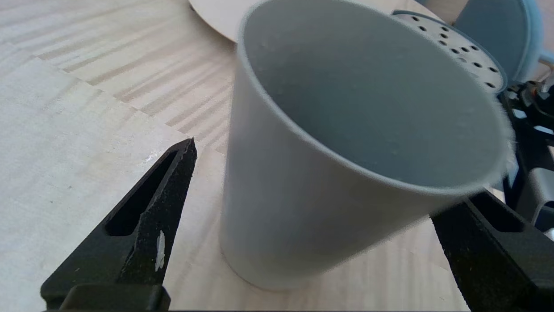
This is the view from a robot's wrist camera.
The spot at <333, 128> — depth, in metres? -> Roughly 0.128 metres from the viewpoint.
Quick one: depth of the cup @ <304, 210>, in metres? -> Its depth is about 0.079 metres.
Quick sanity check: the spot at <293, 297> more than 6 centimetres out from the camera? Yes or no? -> yes
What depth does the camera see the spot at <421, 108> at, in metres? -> Looks like 0.104 metres.
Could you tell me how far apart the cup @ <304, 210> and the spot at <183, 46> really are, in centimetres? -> The distance is about 23.3 centimetres.
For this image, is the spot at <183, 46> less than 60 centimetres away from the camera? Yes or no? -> yes
